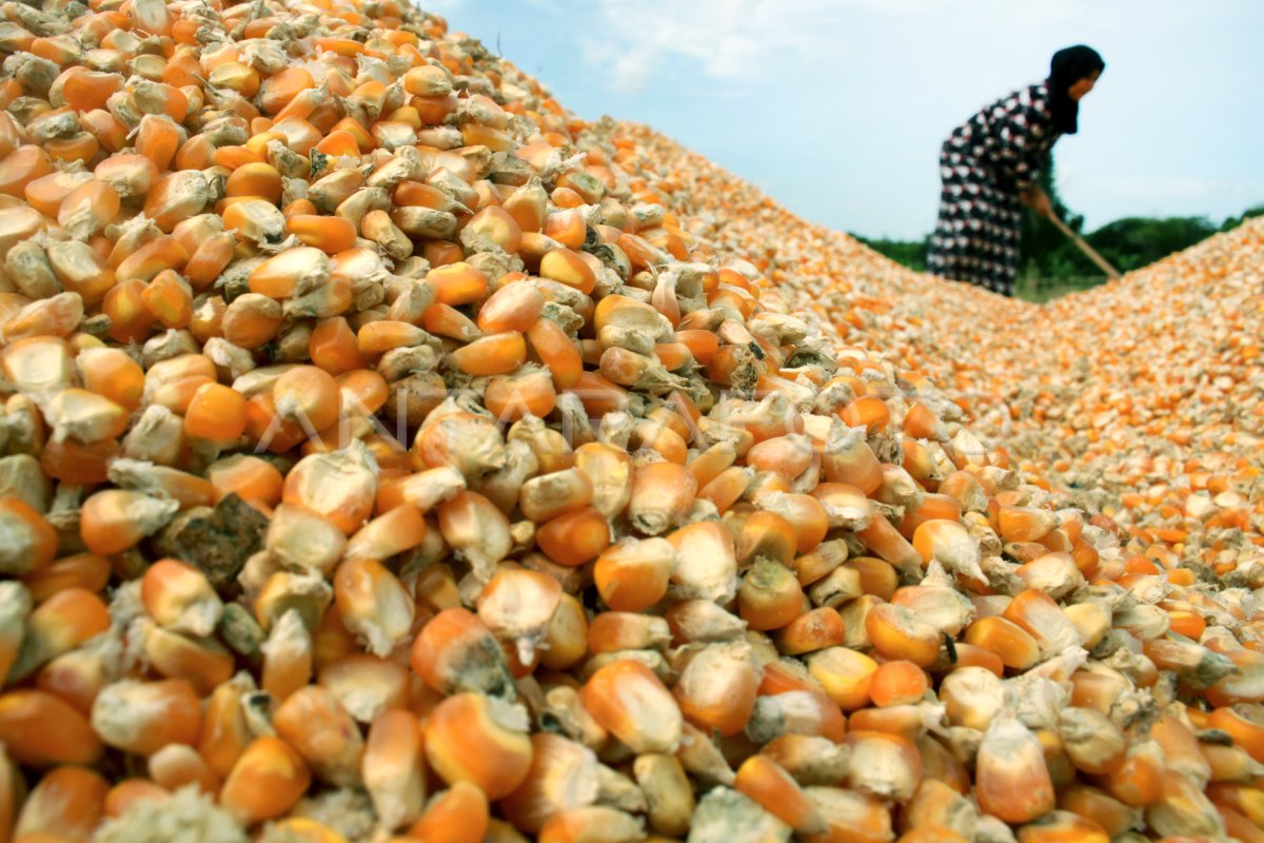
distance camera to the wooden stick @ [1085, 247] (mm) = 4480
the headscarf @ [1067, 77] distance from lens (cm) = 429.2
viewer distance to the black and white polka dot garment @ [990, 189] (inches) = 187.3
